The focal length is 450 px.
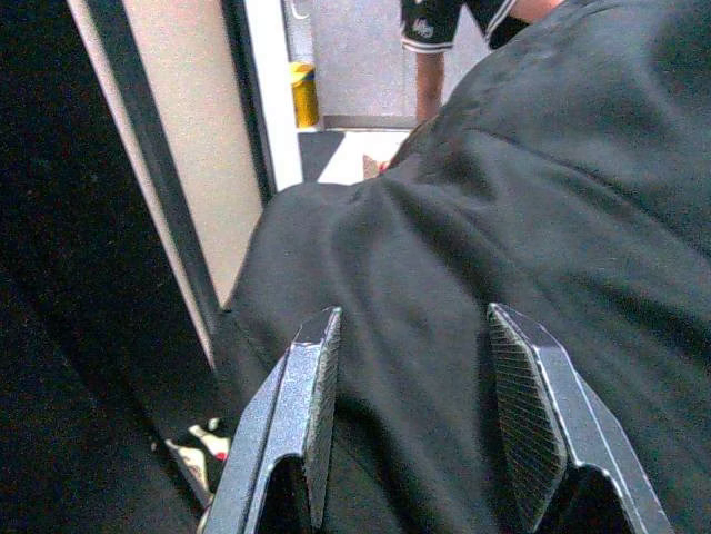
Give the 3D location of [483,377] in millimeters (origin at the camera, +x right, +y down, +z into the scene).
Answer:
(29, 27, 108)

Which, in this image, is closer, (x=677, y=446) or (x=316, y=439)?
(x=316, y=439)

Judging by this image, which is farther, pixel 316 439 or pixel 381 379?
pixel 381 379

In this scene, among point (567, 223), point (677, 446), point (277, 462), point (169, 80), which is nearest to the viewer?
point (277, 462)

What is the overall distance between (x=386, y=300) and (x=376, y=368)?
0.069 feet

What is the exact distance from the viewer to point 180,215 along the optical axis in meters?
0.837

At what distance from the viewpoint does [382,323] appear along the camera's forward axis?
119 mm

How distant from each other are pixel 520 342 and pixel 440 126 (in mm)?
132

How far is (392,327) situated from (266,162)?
0.943m

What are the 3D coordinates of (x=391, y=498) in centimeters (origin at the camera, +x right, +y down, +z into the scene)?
(0.6, 5.0, 9.7)

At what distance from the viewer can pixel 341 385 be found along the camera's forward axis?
10.6 centimetres

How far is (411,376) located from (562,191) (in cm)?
7.0

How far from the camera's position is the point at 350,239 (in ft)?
0.455

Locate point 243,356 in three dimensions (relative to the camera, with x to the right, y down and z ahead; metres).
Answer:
(-0.030, 0.023, 0.115)

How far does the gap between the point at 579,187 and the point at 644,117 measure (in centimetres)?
2.9

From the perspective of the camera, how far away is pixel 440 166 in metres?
0.166

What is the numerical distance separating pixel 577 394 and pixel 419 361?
42 mm

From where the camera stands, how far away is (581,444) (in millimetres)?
67

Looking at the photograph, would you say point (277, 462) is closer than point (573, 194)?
Yes

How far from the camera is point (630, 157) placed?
0.128 metres

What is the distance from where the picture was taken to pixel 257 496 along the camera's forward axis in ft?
0.204

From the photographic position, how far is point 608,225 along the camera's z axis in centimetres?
12.2

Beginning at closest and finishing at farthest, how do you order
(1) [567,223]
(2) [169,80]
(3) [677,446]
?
(3) [677,446], (1) [567,223], (2) [169,80]
